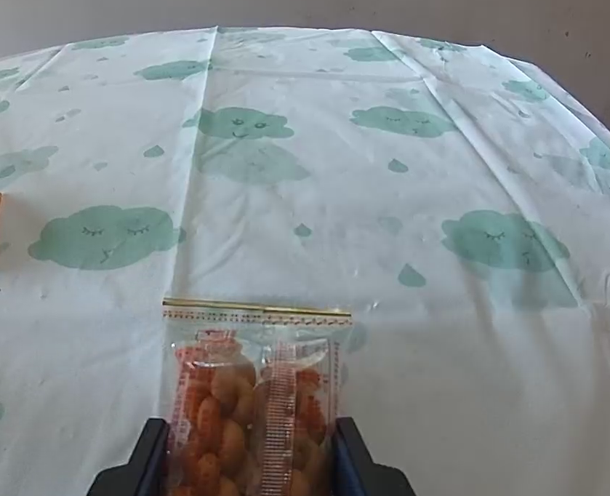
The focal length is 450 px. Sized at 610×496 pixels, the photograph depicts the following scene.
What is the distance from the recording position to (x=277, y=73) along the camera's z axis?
13.43 inches

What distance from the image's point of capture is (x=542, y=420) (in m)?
0.133

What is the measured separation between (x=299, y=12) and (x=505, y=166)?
94.8cm

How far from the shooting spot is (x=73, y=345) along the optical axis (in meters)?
0.141

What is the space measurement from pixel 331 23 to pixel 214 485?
1.155m

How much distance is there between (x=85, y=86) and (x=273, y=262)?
0.261 meters

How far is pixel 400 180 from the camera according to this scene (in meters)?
0.234

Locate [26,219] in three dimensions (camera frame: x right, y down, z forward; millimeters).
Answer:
(-137, -18, 192)

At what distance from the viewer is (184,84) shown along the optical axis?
12.47 inches

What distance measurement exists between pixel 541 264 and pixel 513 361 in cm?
6.5

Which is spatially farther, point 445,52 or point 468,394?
point 445,52

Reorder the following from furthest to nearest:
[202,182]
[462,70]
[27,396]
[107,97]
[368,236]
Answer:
[462,70]
[107,97]
[202,182]
[368,236]
[27,396]

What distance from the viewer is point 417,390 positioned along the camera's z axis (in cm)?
14.0

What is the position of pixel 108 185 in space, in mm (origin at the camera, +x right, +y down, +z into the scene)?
(-100, -35, 214)

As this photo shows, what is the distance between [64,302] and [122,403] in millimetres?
54

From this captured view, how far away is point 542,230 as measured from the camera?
21.5 cm

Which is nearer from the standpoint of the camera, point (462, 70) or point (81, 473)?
point (81, 473)

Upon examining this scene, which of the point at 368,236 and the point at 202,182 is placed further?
the point at 202,182

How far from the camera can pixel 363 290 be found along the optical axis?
17.2cm

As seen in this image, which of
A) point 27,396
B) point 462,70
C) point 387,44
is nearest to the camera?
point 27,396

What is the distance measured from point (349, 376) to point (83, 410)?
88 mm

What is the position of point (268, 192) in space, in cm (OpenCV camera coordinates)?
(-1.7, -2.7, 21.5)

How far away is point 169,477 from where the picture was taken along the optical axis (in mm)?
93
